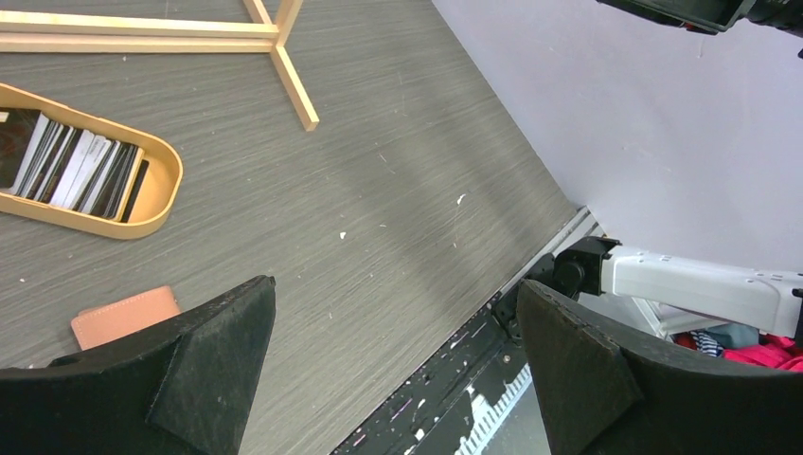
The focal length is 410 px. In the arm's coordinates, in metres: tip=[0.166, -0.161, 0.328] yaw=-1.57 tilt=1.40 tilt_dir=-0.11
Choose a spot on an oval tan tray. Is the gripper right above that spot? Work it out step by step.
Oval tan tray: pixel (166, 170)
Where the gripper would land: (227, 384)
Gap right in the image ≈ -0.103 m
Gap up in the image ≈ 0.197 m
Image right, in the arm's axes = (cos(yaw), sin(yaw)) = (cos(-1.57), sin(-1.57)) = (0.001, -1.000)
Image up, in the arm's axes = (-sin(yaw), cos(yaw)) = (1.000, 0.001)
Move = gap right × image right + gap up × image up = -0.103 × (0.001, -1.000) + 0.197 × (1.000, 0.001) = (0.197, 0.103) m
Target = tip + move = (0.166, -0.161) + (0.197, 0.103) = (0.363, -0.058) m
Distance to move = √(0.197² + 0.103²) = 0.222 m
Lined up (within 0.02 m)? 0.222 ≥ 0.02, so no
